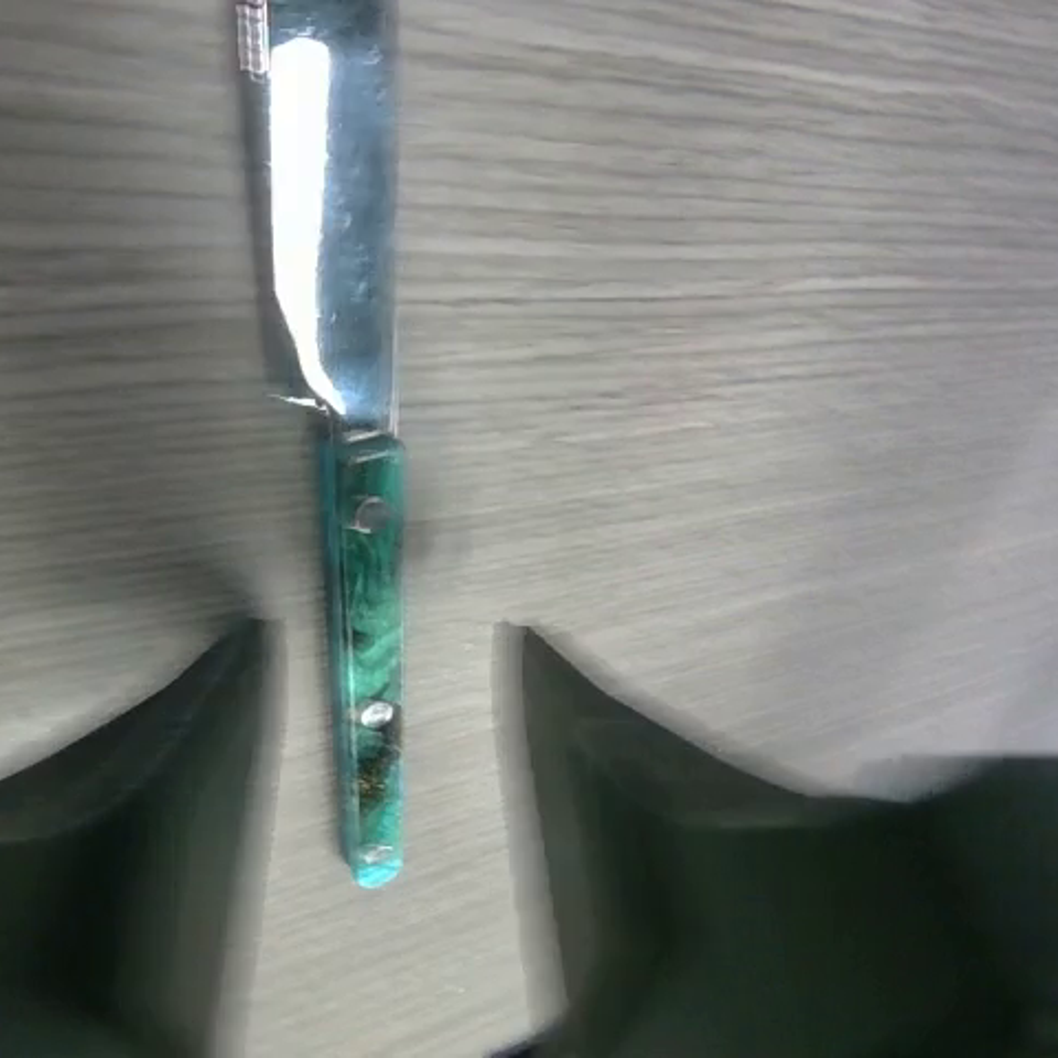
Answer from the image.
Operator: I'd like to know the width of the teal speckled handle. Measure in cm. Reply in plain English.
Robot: I'd put it at 1.2cm.
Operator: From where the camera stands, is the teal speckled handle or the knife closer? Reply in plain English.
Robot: The knife is the nearer one.
